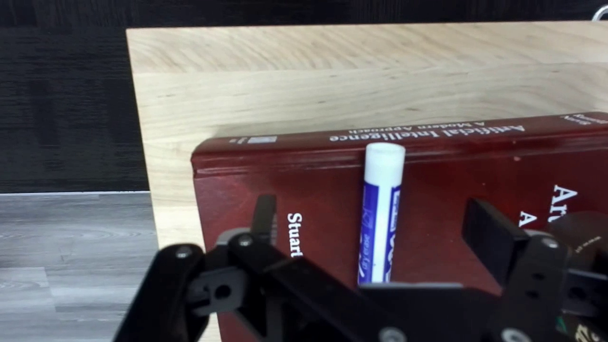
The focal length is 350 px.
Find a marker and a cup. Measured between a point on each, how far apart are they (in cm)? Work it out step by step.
Marker: at (382, 213), depth ~ 17.2 cm
Cup: at (582, 235), depth ~ 17.2 cm
Offset in the image plane ~ 9.9 cm
Depth offset = 17.2 - 17.2 = 0.0 cm
Straight-line distance = sqrt(offset in the image plane**2 + depth offset**2) = sqrt(9.9**2 + 0.0**2) = 9.9 cm
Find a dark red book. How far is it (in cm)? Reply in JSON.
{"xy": [437, 200], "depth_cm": 18.8}
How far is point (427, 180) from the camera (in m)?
0.184
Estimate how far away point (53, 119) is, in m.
1.055
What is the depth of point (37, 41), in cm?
99.1
